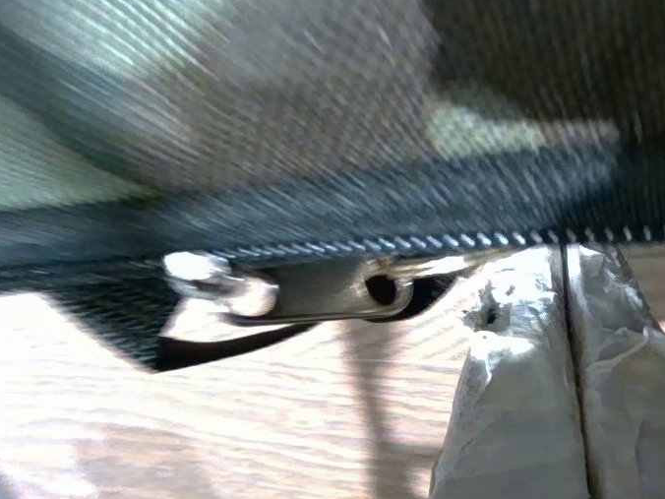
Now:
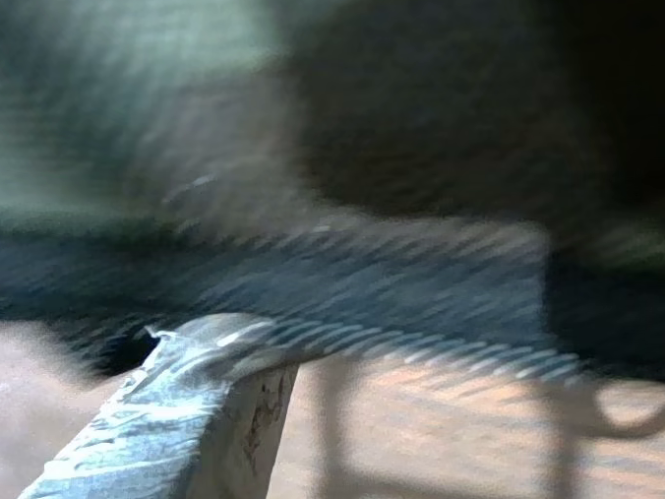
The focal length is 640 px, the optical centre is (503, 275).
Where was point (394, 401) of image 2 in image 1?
[426, 374]
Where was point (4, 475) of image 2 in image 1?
[95, 498]
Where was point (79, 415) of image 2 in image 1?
[148, 431]
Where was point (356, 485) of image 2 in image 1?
[404, 459]
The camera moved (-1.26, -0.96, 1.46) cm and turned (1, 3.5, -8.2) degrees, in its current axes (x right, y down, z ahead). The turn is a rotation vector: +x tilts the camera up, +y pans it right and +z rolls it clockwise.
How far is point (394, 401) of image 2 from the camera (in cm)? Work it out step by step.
In image 1: (426, 374)
Lens distortion: small
With the camera's turn undone = (426, 374) rotated by (-1, -3.5, 8.2) degrees = (371, 372)
Disparity in y = 372 - 401 = -29 px
Pixels from centre = 372 - 275 = 97 px
Depth = (focal length * move down - pixels from centre * move ahead) / disparity = (640 * (-0.96) - 97 * 1.46) / (-29) = (-614.4 - 141.62) / (-29) = -756.02 / (-29) = 26.1 cm
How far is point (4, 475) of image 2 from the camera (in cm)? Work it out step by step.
In image 1: (95, 498)
Lens distortion: too large to triangulate
Depth by eye: about 35.7 cm
